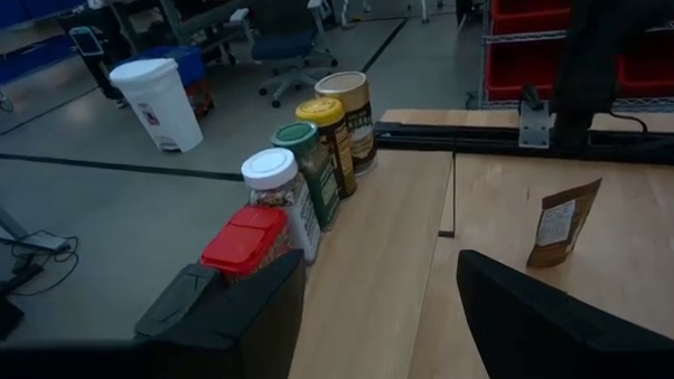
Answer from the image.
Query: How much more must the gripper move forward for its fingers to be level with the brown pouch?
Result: Approximately 0.287 meters.
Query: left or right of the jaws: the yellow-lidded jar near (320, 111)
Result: Left.
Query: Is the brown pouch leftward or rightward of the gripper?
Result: Right.
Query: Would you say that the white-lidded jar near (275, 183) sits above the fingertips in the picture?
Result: Yes.
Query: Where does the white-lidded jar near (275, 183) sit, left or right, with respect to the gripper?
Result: Left.
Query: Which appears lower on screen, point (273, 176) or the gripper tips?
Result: The gripper tips.
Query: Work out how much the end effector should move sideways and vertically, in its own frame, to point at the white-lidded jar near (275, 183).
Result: Left by 0.069 meters, down by 0.027 meters.
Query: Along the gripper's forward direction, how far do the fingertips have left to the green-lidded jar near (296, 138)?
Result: Approximately 0.224 meters.
